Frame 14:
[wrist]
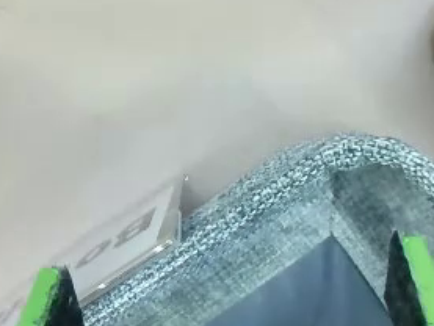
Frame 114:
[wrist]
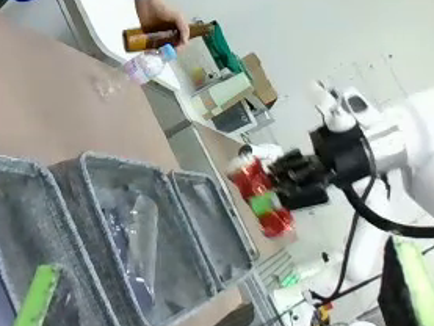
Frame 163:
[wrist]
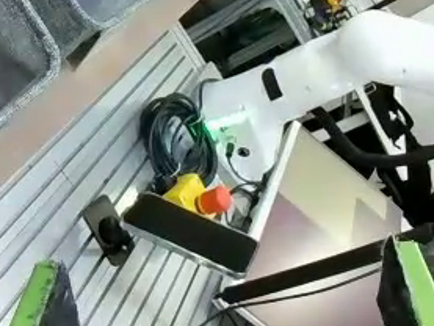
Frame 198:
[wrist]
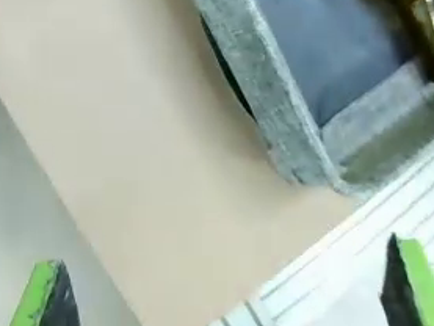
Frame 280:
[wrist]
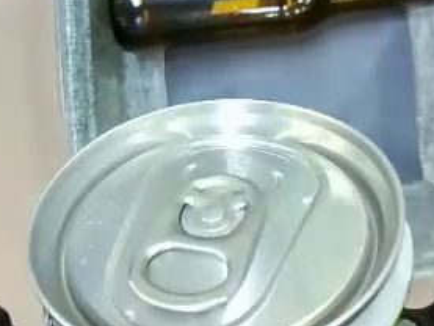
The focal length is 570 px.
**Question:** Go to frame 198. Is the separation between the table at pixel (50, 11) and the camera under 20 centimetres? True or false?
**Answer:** false

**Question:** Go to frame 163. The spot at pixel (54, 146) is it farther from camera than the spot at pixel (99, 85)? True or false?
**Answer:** true

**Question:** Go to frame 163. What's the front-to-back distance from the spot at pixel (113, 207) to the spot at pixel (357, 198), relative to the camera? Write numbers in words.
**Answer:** fifty-six centimetres

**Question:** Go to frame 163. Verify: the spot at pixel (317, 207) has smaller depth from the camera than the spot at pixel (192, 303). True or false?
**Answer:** false

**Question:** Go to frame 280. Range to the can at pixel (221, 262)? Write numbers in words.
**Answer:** ten centimetres

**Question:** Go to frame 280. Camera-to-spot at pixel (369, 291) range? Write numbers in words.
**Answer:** nine centimetres

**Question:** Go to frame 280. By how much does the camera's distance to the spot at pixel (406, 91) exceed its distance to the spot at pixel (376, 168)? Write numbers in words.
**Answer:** twenty-two centimetres

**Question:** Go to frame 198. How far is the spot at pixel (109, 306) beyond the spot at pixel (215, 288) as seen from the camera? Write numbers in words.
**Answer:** ninety centimetres

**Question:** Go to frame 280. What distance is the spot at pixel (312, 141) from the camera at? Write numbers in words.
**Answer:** eleven centimetres

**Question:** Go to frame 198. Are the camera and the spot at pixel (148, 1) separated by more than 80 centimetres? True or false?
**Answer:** false

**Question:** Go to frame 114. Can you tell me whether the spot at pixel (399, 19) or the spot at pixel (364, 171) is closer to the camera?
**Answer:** the spot at pixel (364, 171)

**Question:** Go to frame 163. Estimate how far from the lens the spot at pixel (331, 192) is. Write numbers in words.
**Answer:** one hundred twenty-four centimetres

